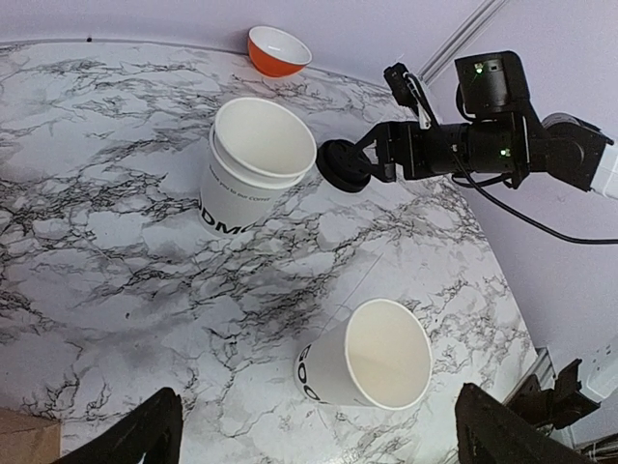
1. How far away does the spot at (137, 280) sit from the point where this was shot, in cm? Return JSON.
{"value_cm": 26.5}
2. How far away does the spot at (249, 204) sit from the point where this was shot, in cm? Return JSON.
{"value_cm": 27.1}
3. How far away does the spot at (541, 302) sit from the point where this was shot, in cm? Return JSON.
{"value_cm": 59.0}
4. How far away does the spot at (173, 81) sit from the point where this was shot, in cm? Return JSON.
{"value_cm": 40.3}
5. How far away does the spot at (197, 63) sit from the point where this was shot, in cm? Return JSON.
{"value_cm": 44.7}
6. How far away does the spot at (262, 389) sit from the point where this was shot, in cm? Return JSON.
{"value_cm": 27.5}
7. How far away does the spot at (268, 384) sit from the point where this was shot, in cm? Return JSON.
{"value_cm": 28.0}
